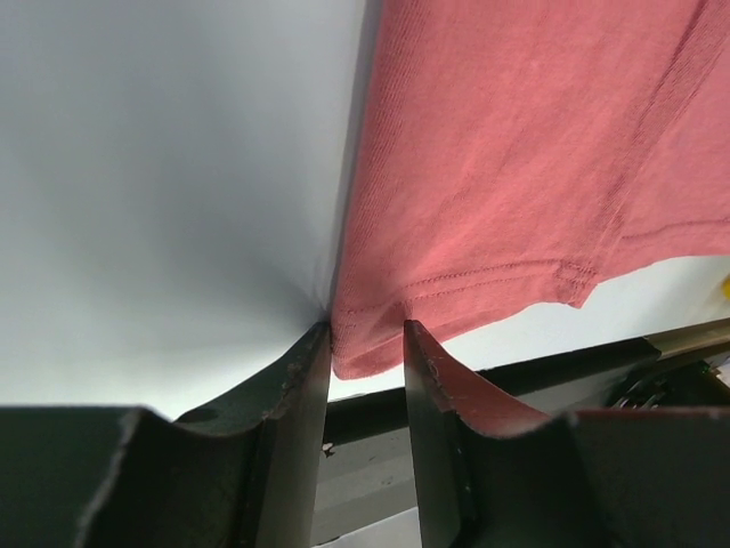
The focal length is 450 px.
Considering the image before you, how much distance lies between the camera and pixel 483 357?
0.721 ft

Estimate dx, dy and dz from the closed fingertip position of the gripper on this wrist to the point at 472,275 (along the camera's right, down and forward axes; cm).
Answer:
(3.8, -1.8, 0.6)

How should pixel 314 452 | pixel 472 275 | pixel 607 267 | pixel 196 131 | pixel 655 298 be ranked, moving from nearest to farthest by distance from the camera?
1. pixel 196 131
2. pixel 314 452
3. pixel 472 275
4. pixel 607 267
5. pixel 655 298

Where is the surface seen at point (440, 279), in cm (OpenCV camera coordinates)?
(2.4, 0.1, 14.9)

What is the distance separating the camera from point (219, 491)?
53mm

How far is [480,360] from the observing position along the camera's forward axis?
22.0 cm

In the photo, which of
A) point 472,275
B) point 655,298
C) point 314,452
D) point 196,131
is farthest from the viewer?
point 655,298

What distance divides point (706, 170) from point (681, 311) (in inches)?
6.90

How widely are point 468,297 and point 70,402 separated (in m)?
0.129

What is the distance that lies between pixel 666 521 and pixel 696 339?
46.6cm

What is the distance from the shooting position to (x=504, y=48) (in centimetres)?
10.2

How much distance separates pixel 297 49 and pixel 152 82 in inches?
1.11

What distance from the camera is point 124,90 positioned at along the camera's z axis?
0.079 metres

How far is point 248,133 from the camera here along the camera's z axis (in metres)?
0.094

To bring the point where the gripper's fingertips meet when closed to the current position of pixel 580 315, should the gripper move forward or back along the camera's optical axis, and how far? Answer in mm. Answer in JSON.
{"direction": "forward", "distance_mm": 91}

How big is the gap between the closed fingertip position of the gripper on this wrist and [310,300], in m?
0.023

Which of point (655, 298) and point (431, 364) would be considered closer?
point (431, 364)

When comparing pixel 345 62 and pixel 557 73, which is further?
pixel 557 73

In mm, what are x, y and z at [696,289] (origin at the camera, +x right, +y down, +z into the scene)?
(224, 8, 299)

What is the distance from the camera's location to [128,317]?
0.111 m

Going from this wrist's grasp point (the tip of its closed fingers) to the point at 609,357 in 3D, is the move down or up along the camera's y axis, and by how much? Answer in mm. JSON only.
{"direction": "down", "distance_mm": 42}

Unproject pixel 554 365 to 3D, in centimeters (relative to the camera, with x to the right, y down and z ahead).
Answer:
(12.3, 5.8, 29.0)

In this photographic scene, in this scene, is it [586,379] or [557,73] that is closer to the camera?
[557,73]

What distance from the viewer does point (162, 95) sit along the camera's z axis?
0.082 m

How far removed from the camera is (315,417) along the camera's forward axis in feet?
0.381

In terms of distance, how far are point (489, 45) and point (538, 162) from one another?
46mm

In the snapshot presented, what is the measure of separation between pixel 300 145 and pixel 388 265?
4.6 cm
